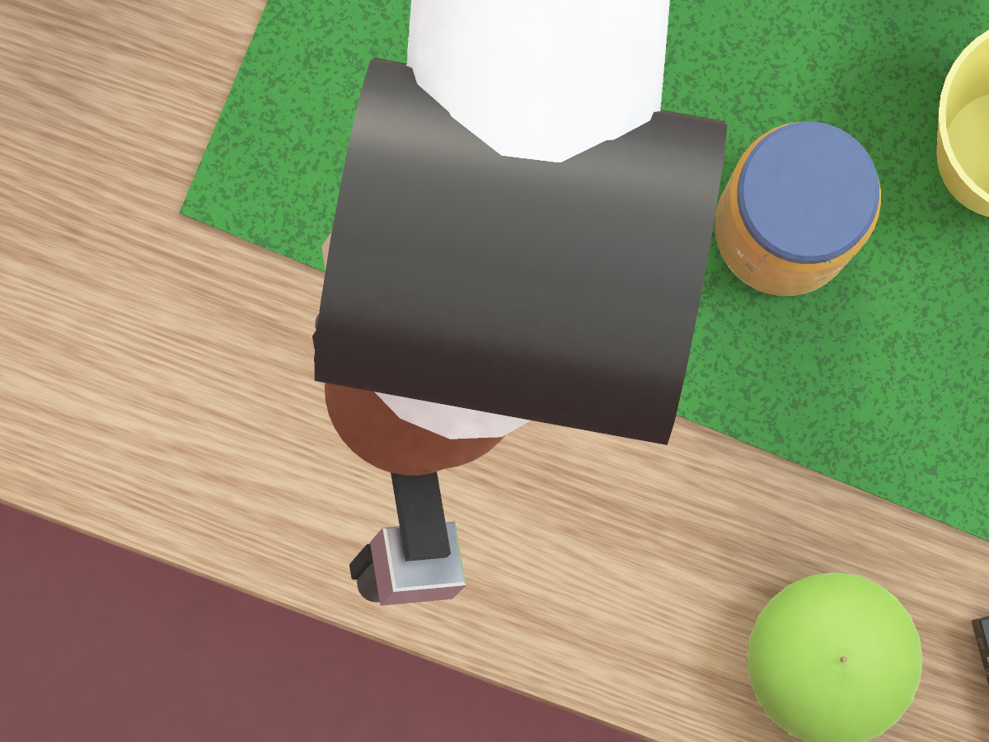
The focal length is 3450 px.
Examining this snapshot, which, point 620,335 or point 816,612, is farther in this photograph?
point 816,612

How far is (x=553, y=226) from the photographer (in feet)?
3.44

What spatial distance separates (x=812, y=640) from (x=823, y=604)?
1.8 cm

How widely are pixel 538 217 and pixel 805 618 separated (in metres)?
0.57

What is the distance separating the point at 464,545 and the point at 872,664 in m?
0.21

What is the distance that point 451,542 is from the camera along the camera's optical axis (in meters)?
1.22

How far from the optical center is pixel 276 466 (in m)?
1.65

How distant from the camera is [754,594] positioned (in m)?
1.64

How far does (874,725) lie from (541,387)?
1.833 ft

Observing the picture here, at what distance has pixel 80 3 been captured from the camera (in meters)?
1.67

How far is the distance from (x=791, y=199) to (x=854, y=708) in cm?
23.6

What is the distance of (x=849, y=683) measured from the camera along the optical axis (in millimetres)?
1567

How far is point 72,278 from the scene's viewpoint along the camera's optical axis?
1.66 metres

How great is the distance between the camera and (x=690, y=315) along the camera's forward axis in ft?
3.44

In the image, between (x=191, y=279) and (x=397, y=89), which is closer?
(x=397, y=89)

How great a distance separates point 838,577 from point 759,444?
0.286 ft

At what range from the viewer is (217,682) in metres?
2.56

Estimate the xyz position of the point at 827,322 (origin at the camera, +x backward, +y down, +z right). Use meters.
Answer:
(-1.652, -0.023, 0.160)

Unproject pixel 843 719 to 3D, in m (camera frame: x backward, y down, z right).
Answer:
(-1.573, 0.159, 0.159)

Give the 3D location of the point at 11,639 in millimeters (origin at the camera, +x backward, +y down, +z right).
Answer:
(-2565, 200, -360)
